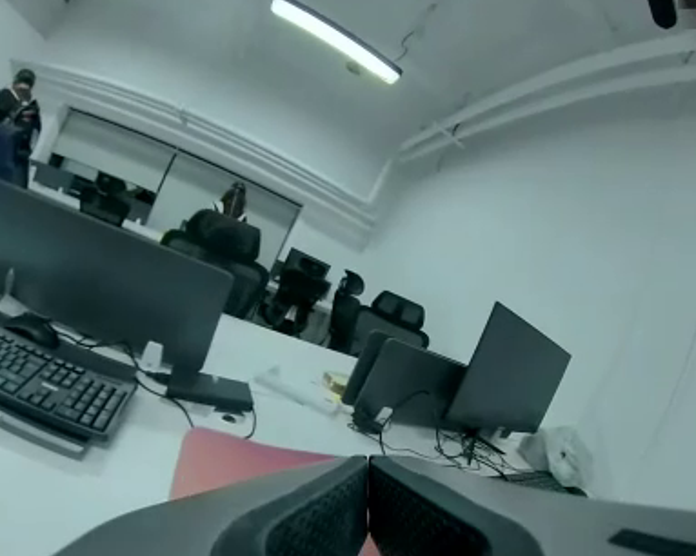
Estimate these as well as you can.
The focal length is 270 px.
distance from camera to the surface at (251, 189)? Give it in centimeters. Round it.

353 centimeters

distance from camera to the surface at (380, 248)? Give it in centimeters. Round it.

353 centimeters

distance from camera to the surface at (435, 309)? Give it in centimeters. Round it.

215 centimeters

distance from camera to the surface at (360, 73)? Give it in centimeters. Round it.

233 centimeters

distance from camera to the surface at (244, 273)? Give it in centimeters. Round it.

125 centimeters

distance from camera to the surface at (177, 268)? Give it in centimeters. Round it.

52 centimeters

